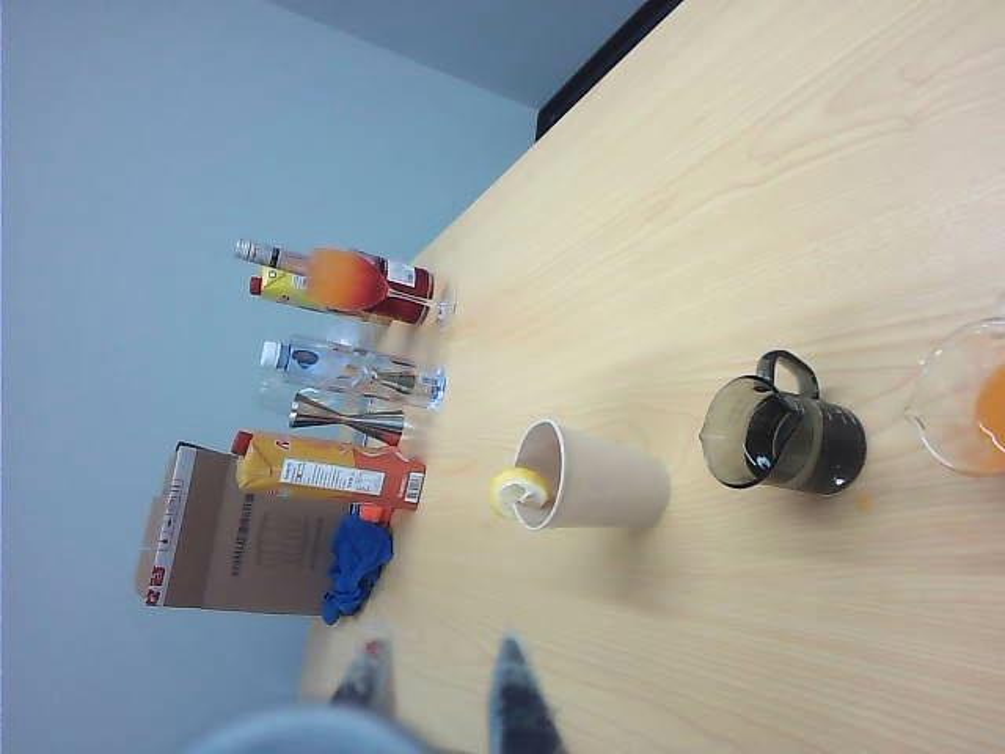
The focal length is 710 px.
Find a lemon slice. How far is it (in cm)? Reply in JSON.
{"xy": [518, 486], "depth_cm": 50.7}
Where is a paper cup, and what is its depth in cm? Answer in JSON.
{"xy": [605, 483], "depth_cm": 47.6}
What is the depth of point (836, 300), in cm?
41.0
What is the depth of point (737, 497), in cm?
44.8
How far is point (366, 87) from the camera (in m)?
2.407
